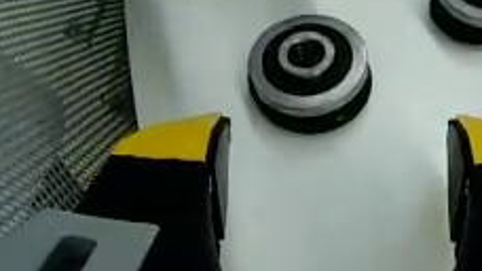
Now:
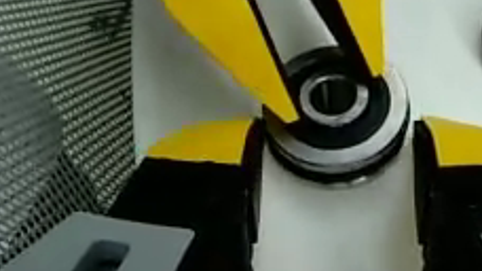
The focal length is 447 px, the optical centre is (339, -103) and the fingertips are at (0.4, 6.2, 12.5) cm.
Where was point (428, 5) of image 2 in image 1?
out of view
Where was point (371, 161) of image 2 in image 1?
[334, 105]
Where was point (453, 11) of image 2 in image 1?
out of view
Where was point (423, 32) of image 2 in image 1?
[380, 5]
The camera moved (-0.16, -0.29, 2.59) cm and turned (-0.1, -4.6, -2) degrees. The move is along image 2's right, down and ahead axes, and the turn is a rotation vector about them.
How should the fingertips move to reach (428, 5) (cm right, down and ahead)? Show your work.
Match in image 1: out of view, so can't triangulate
Depth ≈ 17.1 cm
Right of the camera ≈ 3.5 cm
Down from the camera ≈ 4.3 cm
From the fingertips = (right, down, depth) - fingertips = (3.5, 4.3, 17.1) - (0.4, 6.2, 12.5) = (3.1, -1.9, 4.6) cm
Would the fingertips close on that exact spot? no
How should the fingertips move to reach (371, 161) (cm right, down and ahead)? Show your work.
Match in image 1: (334, 105)
Lens distortion: too large to triangulate
Depth ≈ 10.6 cm
Right of the camera ≈ 0.9 cm
Down from the camera ≈ 7.1 cm
From the fingertips = (right, down, depth) - fingertips = (0.9, 7.1, 10.6) - (0.4, 6.2, 12.5) = (0.5, 0.9, -1.9) cm
Would the fingertips close on that exact spot? yes
